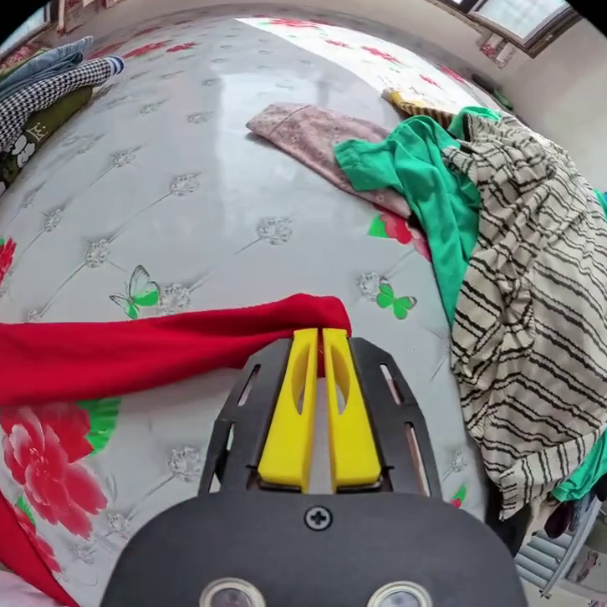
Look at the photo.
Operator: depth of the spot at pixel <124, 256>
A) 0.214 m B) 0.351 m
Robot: A
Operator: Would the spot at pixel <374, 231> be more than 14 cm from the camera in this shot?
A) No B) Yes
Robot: B
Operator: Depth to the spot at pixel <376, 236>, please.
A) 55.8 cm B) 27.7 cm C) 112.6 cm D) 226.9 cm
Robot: B
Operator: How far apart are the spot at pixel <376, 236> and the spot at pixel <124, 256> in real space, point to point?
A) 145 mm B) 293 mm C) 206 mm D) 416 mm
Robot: B
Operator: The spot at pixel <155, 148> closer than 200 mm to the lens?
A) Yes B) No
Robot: B
